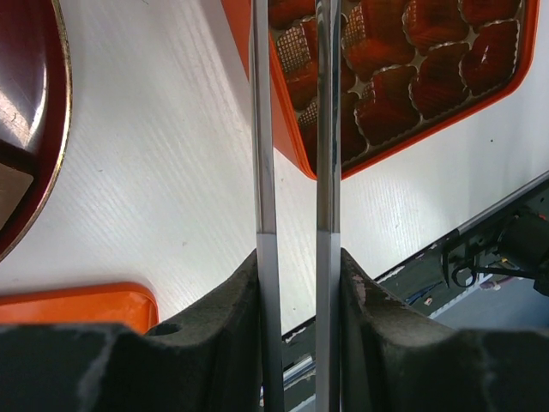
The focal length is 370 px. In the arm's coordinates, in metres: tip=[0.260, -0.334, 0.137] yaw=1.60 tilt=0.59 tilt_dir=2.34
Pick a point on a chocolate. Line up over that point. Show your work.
Chocolate: pixel (0, 184)
Spot straight below the gripper: (218, 155)
Error right in the picture ≈ -0.115 m
Error up in the picture ≈ 0.011 m (measured parallel to the ground, though from here the point appears below the landing spot)
Picture right, in the arm's axes = (cos(yaw), sin(yaw)) = (cos(1.60), sin(1.60)) = (-0.029, 1.000)
Picture up, in the arm's axes = (-sin(yaw), cos(yaw)) = (-1.000, -0.029)
Move = error right × picture right + error up × picture up = -0.115 × (-0.029, 1.000) + 0.011 × (-1.000, -0.029) = (-0.008, -0.115) m
New position = tip + move = (0.260, -0.334) + (-0.008, -0.115) = (0.252, -0.449) m
Length of the move = √((-0.008)² + (-0.115)²) = 0.115 m
Lined up before the move (within 0.02 m)? 0.115 ≥ 0.02, so no
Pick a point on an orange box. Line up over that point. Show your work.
Orange box: pixel (285, 107)
Spot straight below the gripper: (218, 155)
Error right in the picture ≈ 0.025 m
Error up in the picture ≈ 0.041 m
Picture right, in the arm's axes = (cos(yaw), sin(yaw)) = (cos(1.60), sin(1.60)) = (-0.029, 1.000)
Picture up, in the arm's axes = (-sin(yaw), cos(yaw)) = (-1.000, -0.029)
Move = error right × picture right + error up × picture up = 0.025 × (-0.029, 1.000) + 0.041 × (-1.000, -0.029) = (-0.042, 0.024) m
New position = tip + move = (0.260, -0.334) + (-0.042, 0.024) = (0.218, -0.310) m
Length of the move = √((-0.042)² + 0.024²) = 0.048 m
Lined up before the move (within 0.02 m)? 0.048 ≥ 0.02, so no
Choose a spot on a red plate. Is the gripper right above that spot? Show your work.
Red plate: pixel (3, 39)
Spot straight below the gripper: (218, 155)
Error right in the picture ≈ -0.094 m
Error up in the picture ≈ 0.076 m
Picture right, in the arm's axes = (cos(yaw), sin(yaw)) = (cos(1.60), sin(1.60)) = (-0.029, 1.000)
Picture up, in the arm's axes = (-sin(yaw), cos(yaw)) = (-1.000, -0.029)
Move = error right × picture right + error up × picture up = -0.094 × (-0.029, 1.000) + 0.076 × (-1.000, -0.029) = (-0.073, -0.096) m
New position = tip + move = (0.260, -0.334) + (-0.073, -0.096) = (0.187, -0.430) m
Length of the move = √((-0.073)² + (-0.096)²) = 0.121 m
Lined up (within 0.02 m)? 0.121 ≥ 0.02, so no
